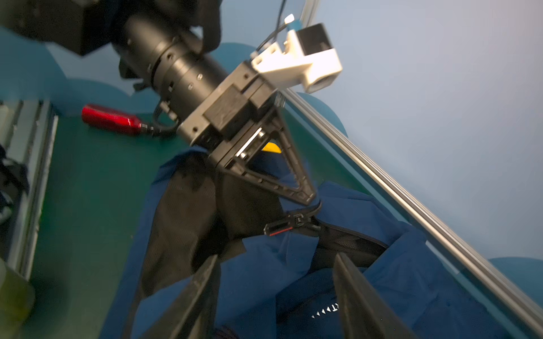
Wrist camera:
lens-to-zipper teeth at pixel (340,228) distance:
0.36 m.
gripper lateral delta to the zipper teeth at pixel (340,228):
0.13 m to the right.
